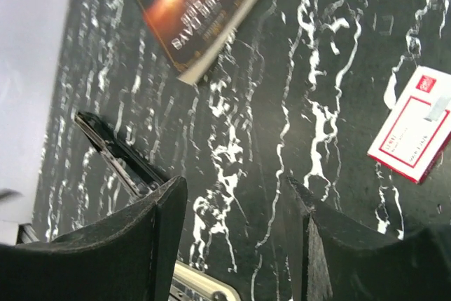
depth at the book @ [195, 6] (centimeters):
37.2
end effector tip to the small white-and-red box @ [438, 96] distance (centimeters):
14.8
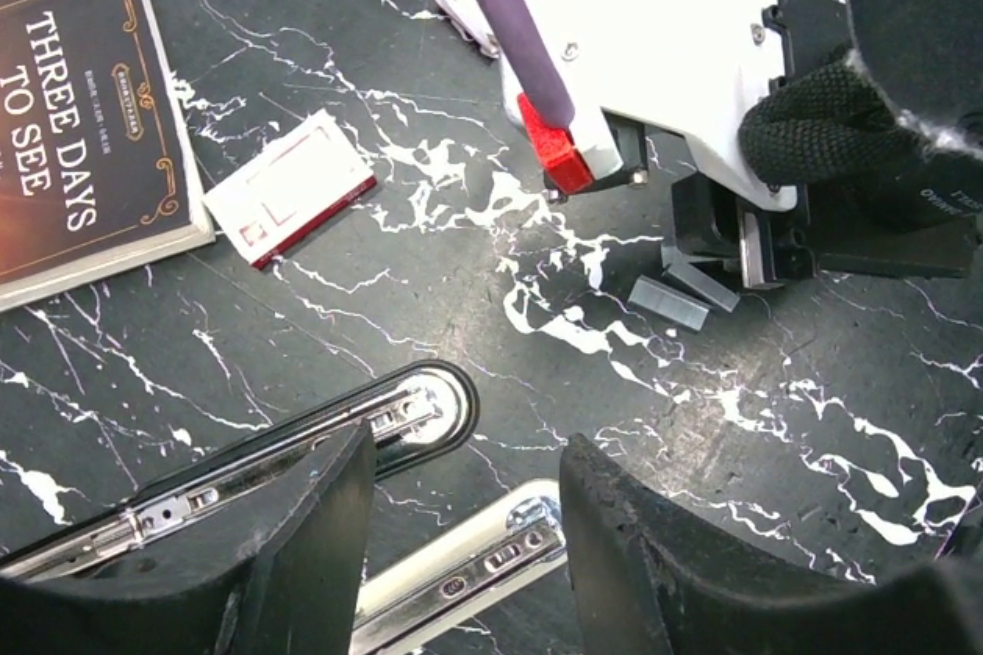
depth at the book @ [13, 188] (centimeters):
30.3
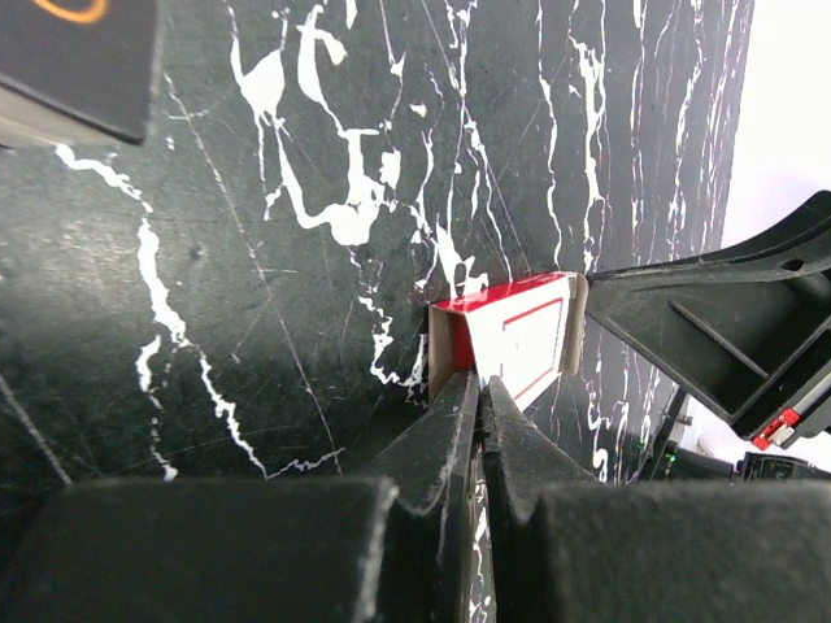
depth at the book @ [49, 59] (centimeters):
4.3
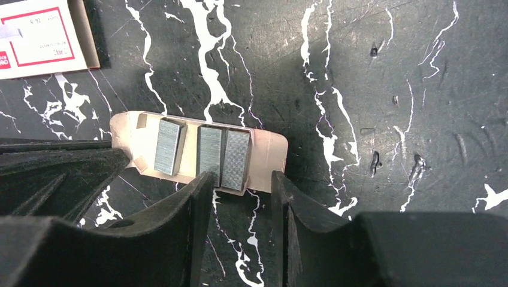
depth at the box @ [47, 39] (centimeters):
14.4
